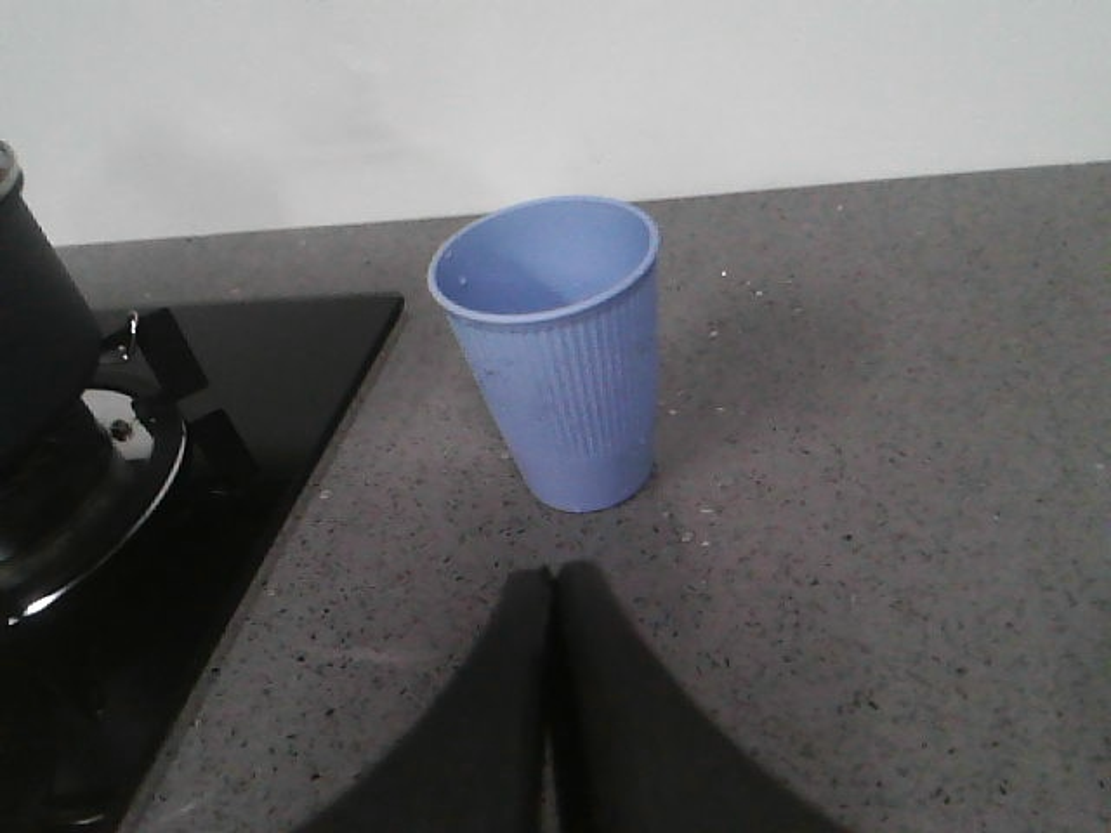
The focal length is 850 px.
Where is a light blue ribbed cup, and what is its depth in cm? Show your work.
Pixel: (545, 285)
Edge pixels: (541, 498), (544, 200)
Apparent span = √((544 - 541)² + (498 - 200)²) = 298 px
Actual span ≈ 11.9 cm
Depth = focal length · actual span / apparent span = 850 · 11.9 / 298 = 33.9 cm
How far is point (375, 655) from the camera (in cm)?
30.9
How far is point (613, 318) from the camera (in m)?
0.275
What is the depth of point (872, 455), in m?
0.340
